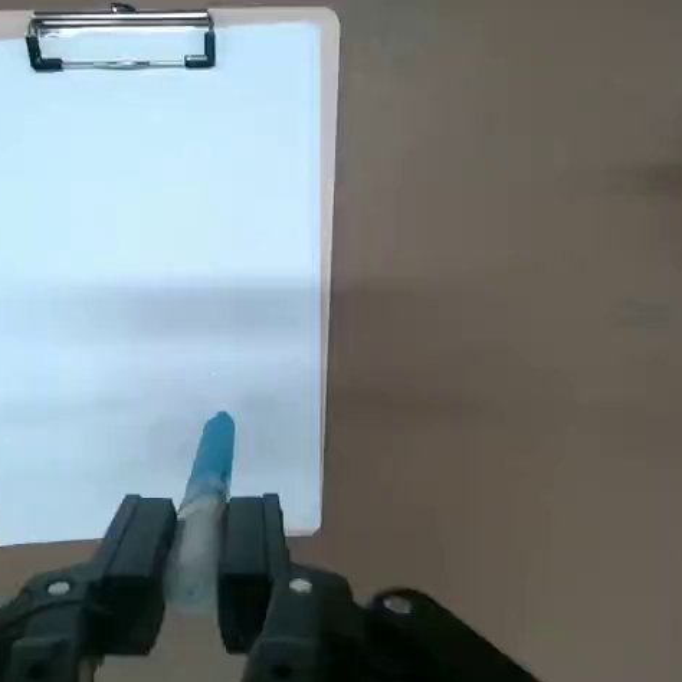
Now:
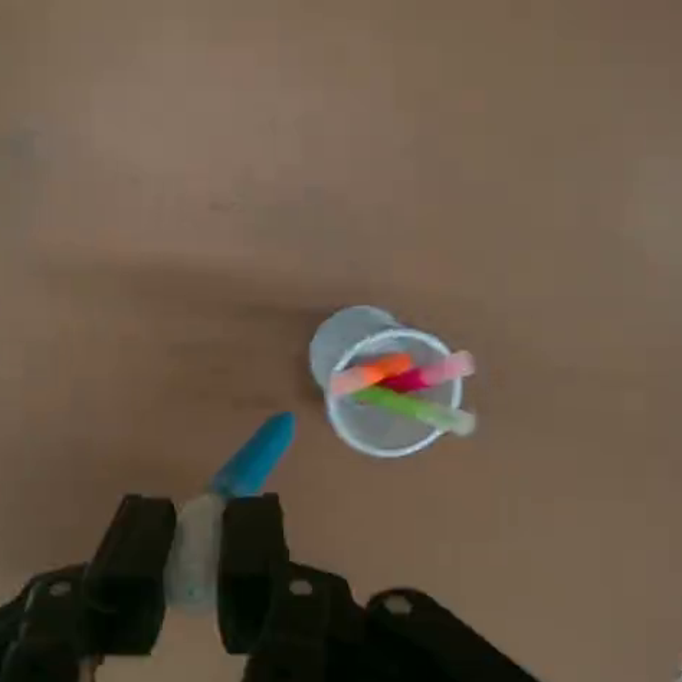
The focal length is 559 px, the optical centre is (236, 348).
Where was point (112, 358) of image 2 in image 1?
[542, 214]
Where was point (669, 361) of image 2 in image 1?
out of view
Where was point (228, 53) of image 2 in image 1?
out of view
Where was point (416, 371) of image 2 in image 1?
out of view
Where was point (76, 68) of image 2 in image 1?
out of view
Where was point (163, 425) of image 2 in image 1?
[609, 303]
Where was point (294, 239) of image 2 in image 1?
out of view
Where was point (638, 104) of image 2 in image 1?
out of view
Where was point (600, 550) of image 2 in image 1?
out of view
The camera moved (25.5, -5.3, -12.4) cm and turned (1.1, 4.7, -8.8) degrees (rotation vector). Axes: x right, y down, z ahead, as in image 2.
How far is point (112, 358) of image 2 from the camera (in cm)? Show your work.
In image 1: (542, 214)
Lens distortion: small
With the camera's turn undone = (542, 214) rotated by (-1.1, -4.7, 8.8) degrees = (499, 273)
Shift in x = 499 - 112 = 387 px
Pixels from centre = 499 - 236 = 263 px
Depth = (focal length × move right - pixels from centre × move ahead) / shift = (559 × 25.5 - 263 × (-12.4)) / 387 = (14254.5 - (-3261.2)) / 387 = 17515.7 / 387 = 45.3 cm
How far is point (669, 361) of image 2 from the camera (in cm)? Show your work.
In image 1: out of view, so can't triangulate
Depth by eye ≈ 47.3 cm
